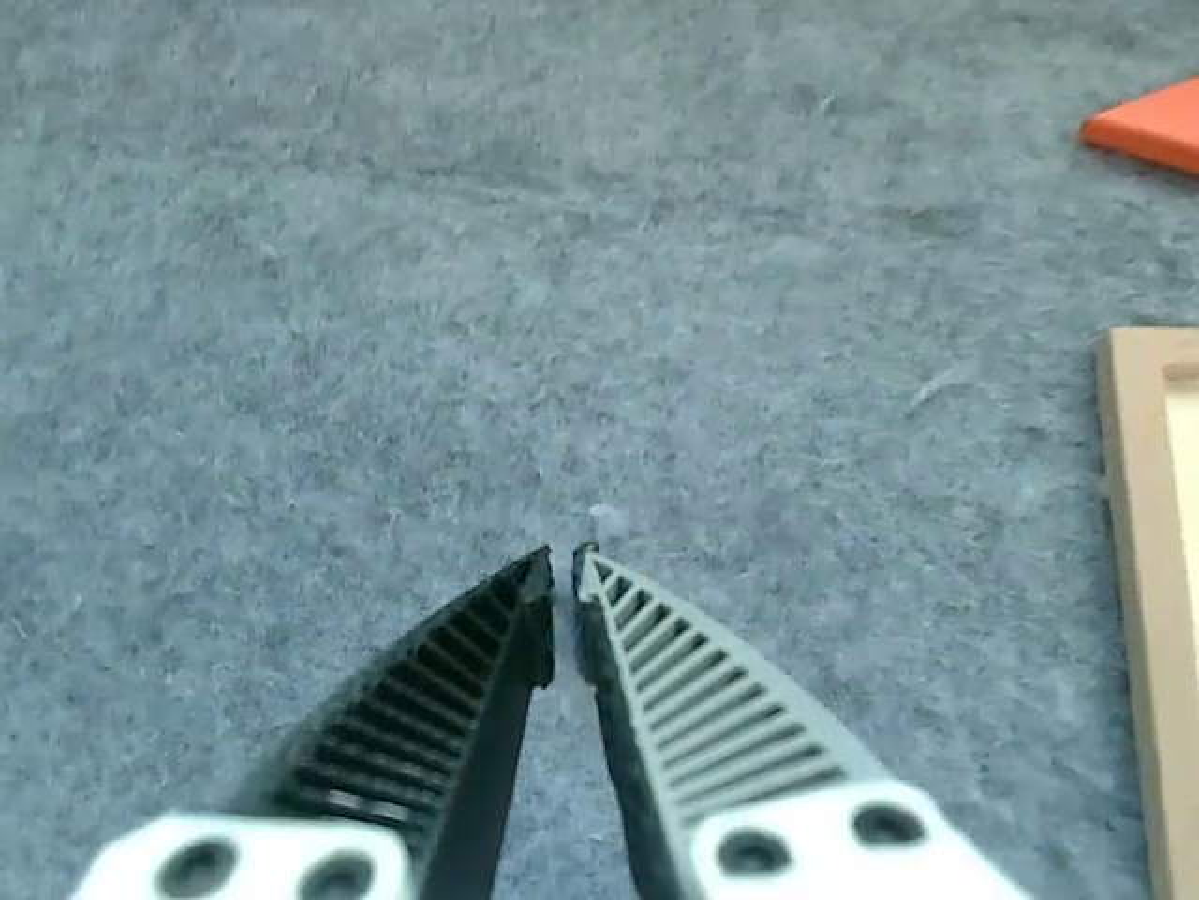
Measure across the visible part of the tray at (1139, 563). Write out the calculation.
Physical span ≈ 11.1 cm
Opposite edges: (1148, 329), (1148, 855)
Span in the image = 855 − 329 = 526 px
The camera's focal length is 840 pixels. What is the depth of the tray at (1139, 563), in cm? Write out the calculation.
Depth = focal length × physical span / span in the image = 840 × 11.1 / 526 = 17.7 cm
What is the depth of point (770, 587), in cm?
19.3
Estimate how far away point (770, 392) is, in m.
0.207
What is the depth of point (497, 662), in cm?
10.6
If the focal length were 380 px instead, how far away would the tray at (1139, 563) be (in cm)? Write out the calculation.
Depth = focal length × physical span / span in the image = 380 × 11.1 / 526 = 8.0 cm
